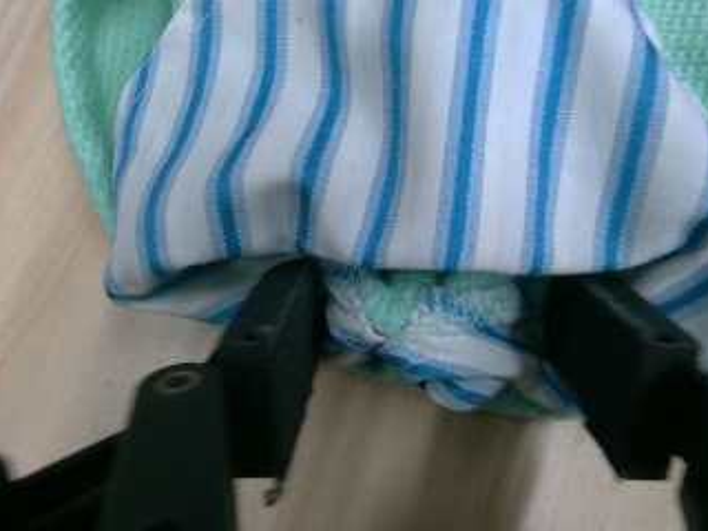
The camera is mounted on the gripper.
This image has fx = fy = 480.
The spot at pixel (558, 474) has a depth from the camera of 105 millimetres.
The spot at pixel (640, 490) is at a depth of 103 millimetres.
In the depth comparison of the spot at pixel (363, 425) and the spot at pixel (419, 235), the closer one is the spot at pixel (419, 235).
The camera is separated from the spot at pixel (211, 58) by 89 millimetres.
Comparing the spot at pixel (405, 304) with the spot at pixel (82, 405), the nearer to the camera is the spot at pixel (405, 304).
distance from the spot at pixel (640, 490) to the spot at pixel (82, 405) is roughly 128 millimetres
